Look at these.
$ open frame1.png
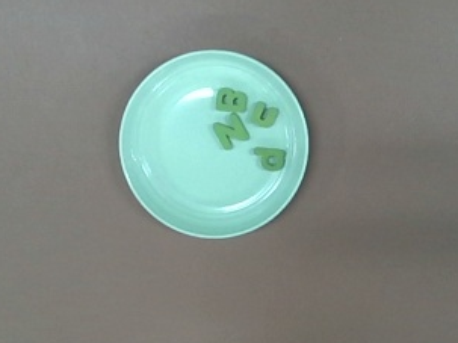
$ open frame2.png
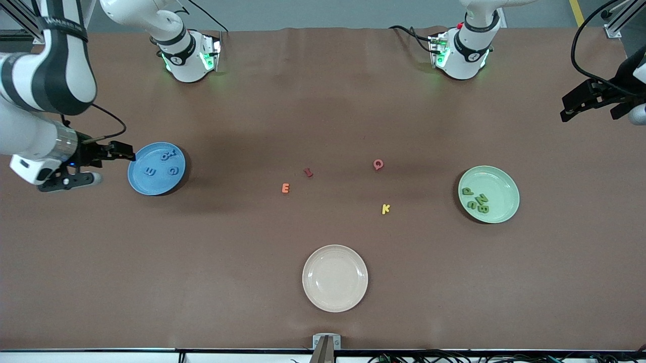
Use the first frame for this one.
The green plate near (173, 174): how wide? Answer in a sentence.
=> It's about 201 millimetres across.
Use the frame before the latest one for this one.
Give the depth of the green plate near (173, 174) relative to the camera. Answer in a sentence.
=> It's about 645 millimetres away.
